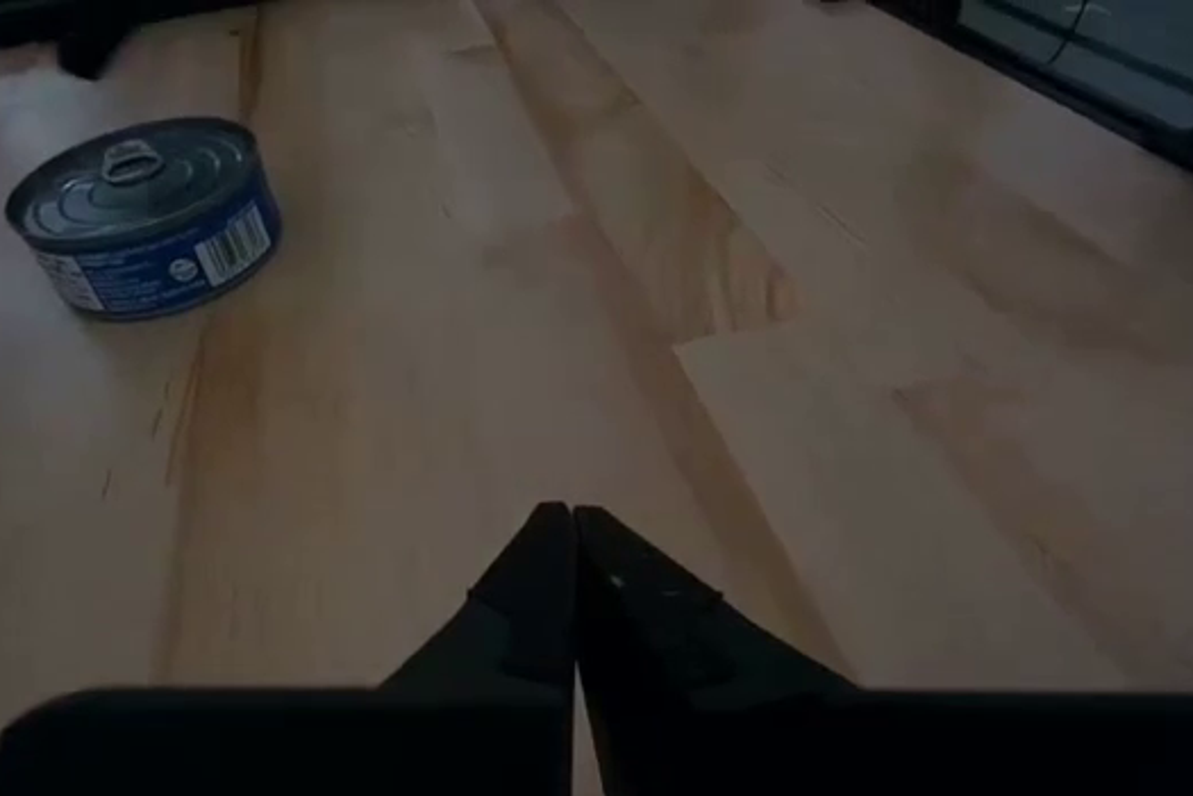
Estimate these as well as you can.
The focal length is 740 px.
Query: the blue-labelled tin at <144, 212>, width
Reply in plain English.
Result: The blue-labelled tin at <144, 212>: about 7.6 cm.
